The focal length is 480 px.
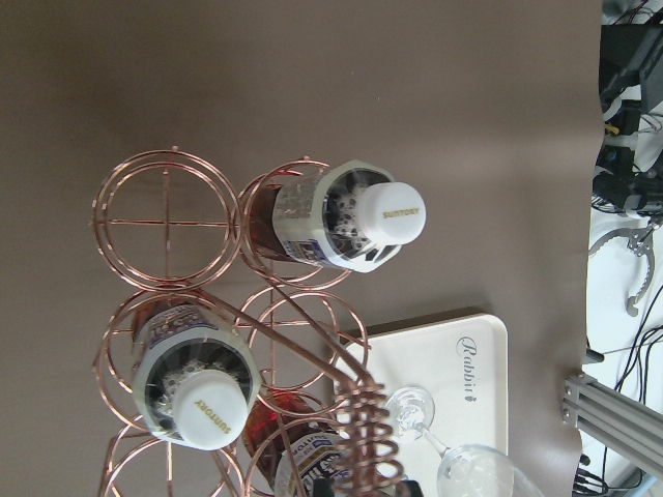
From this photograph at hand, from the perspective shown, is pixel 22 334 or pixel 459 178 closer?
pixel 22 334

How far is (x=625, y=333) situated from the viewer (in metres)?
0.81

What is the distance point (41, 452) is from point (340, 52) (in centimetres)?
46.8

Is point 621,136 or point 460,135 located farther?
point 621,136

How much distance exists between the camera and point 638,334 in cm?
81.6

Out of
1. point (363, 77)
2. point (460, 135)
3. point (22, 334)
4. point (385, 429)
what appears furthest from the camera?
point (460, 135)

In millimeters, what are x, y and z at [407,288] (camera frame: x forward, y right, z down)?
(534, 84, 41)

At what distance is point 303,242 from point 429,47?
32.9 centimetres

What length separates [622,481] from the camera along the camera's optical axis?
817mm

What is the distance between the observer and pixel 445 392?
0.57 meters

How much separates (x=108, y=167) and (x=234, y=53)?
0.496ft

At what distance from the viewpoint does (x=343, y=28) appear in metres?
0.46

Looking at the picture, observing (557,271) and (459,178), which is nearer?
(459,178)

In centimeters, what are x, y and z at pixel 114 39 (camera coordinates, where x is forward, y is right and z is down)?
(40.3, -18.2, -17.7)

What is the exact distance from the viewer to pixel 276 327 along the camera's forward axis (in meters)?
0.49

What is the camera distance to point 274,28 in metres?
0.44

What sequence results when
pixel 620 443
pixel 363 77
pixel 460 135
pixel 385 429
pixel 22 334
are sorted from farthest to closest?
pixel 620 443 > pixel 460 135 > pixel 363 77 > pixel 22 334 > pixel 385 429

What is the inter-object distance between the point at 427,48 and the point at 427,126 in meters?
0.08

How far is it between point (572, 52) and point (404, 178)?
0.829ft

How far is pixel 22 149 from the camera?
15.55 inches

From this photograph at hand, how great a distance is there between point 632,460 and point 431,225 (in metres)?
0.36

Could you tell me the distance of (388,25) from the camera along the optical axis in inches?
18.78

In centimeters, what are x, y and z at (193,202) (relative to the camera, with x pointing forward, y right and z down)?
(44.6, -12.8, -4.5)
